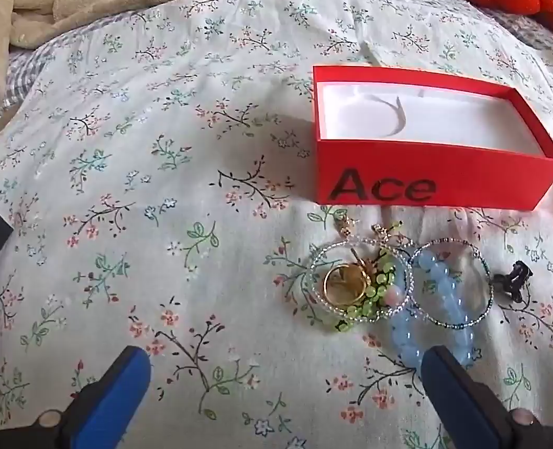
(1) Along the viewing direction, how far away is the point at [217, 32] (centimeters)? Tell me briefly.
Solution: Looks like 40.0 cm.
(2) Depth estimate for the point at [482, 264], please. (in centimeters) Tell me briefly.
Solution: 17.4 cm.
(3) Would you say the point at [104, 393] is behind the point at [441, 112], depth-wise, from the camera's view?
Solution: No
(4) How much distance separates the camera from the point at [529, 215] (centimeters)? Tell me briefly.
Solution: Close to 19.2 cm.
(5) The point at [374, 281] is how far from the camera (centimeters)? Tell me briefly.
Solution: 17.1 cm, roughly.
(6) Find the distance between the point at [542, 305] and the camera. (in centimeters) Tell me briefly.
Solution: Approximately 15.4 cm.
